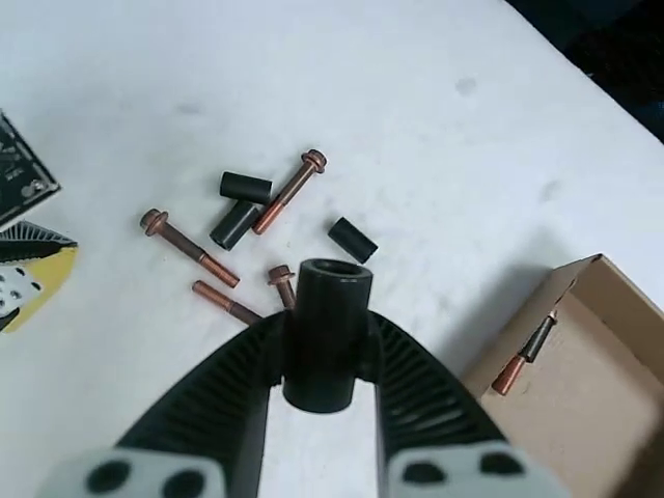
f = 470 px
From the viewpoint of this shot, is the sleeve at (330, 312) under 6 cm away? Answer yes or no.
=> No
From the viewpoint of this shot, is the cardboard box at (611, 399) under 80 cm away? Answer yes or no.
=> Yes
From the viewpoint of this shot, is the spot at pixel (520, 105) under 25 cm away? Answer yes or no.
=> No
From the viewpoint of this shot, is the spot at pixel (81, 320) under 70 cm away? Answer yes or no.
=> Yes
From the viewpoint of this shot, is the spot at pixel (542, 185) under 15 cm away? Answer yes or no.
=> No
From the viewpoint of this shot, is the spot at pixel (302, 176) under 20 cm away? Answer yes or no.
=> No
